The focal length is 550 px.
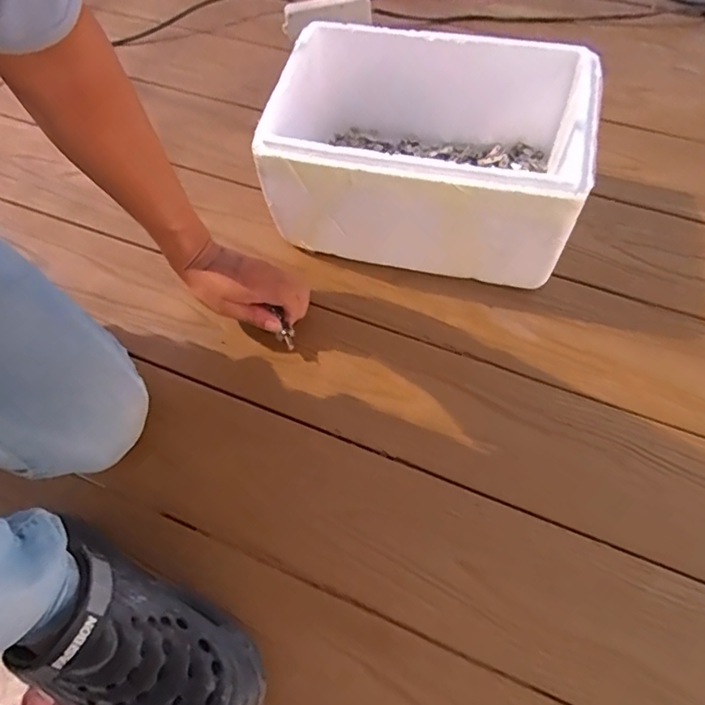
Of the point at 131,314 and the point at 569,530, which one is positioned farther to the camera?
the point at 131,314

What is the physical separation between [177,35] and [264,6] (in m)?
0.15

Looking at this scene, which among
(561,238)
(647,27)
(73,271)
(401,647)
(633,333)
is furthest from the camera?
(647,27)

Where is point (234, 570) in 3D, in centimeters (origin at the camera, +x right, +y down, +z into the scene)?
(-11.4, 21.0, 52.8)

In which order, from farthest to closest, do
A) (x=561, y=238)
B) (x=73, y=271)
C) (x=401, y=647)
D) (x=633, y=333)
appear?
1. (x=73, y=271)
2. (x=633, y=333)
3. (x=561, y=238)
4. (x=401, y=647)

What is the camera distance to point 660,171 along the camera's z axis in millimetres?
716

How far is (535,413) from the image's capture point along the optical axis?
58.6 centimetres

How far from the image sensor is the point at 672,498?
1.756ft

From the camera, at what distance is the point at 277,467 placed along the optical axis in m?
0.57

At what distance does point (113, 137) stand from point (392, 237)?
11.90 inches

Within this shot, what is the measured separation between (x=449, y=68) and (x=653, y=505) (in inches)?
21.44

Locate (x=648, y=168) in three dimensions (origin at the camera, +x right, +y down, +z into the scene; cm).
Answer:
(39.2, -24.4, 72.3)

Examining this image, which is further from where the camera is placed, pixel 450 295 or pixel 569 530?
pixel 450 295

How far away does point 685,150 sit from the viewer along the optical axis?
73.2 cm

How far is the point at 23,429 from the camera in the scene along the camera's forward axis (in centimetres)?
45.7

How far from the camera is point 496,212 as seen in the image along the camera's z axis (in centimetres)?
53.6

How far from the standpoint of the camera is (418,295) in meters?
0.66

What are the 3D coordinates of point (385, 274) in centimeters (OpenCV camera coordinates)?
(4.1, -9.7, 67.9)

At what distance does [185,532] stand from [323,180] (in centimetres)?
38.1

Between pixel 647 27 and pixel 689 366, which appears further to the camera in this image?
pixel 647 27

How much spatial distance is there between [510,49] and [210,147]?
40.3 centimetres

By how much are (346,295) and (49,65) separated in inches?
14.34

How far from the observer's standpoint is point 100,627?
0.43 m
